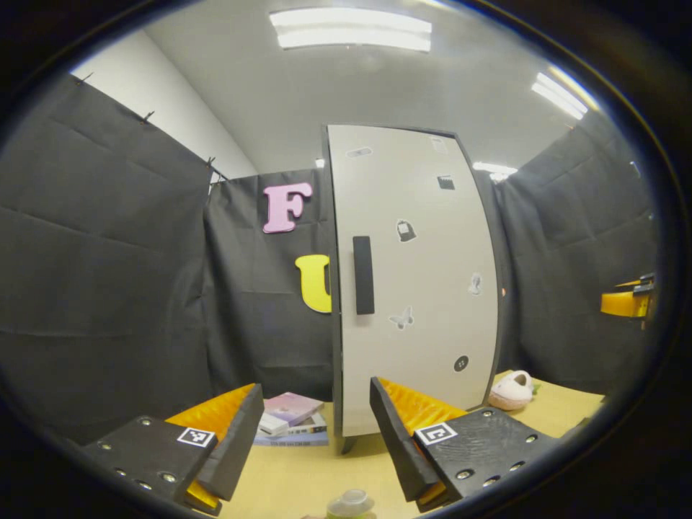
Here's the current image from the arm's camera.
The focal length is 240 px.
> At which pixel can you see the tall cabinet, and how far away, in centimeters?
(415, 280), 45.8 cm
